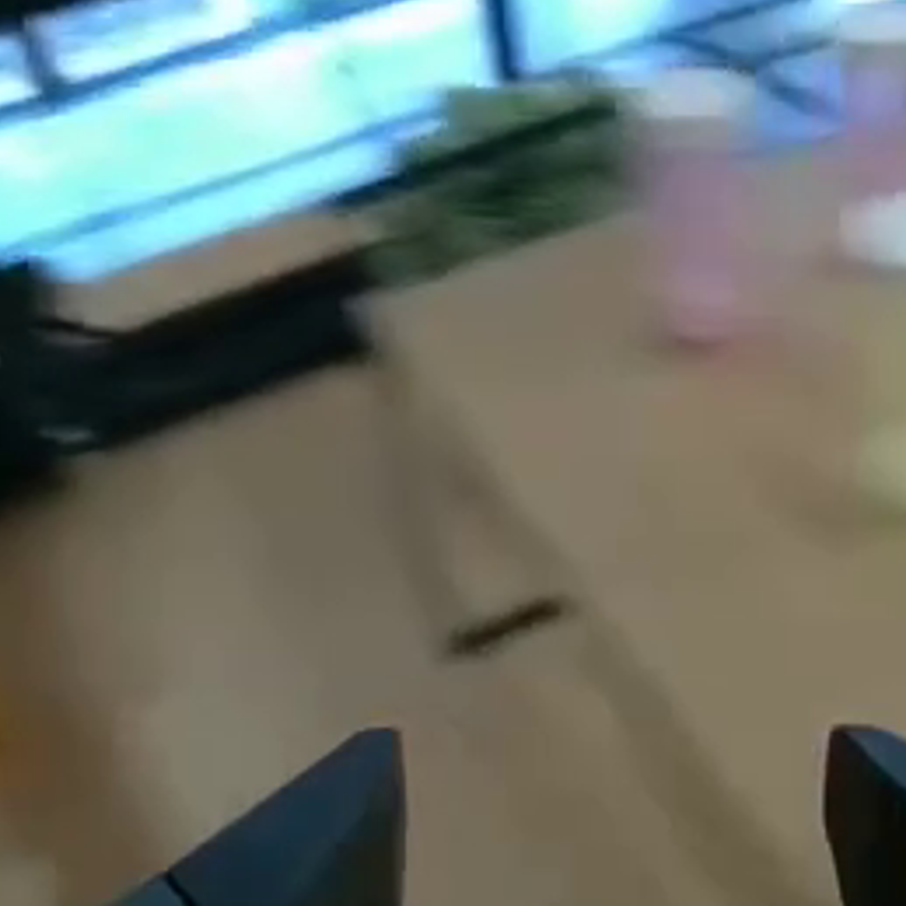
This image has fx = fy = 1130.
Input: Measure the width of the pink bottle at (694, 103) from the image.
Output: around 23 millimeters
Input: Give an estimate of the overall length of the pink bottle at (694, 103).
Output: around 63 millimeters
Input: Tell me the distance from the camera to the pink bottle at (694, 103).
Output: around 246 millimeters
